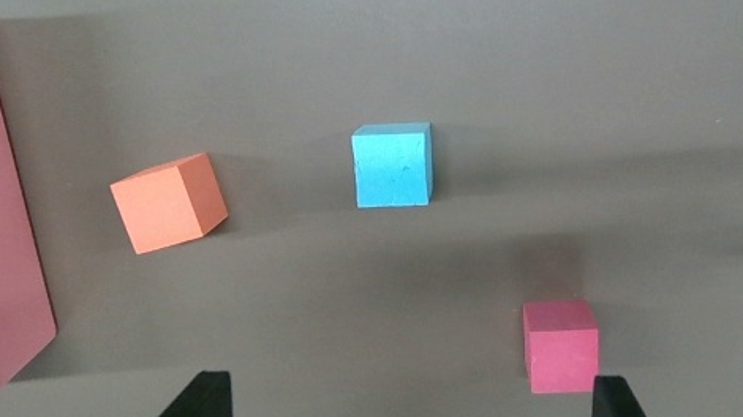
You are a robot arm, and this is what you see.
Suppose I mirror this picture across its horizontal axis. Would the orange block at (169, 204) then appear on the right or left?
Left.

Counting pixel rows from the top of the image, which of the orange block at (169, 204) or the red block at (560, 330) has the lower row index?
The orange block.

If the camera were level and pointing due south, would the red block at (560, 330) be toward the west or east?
West.

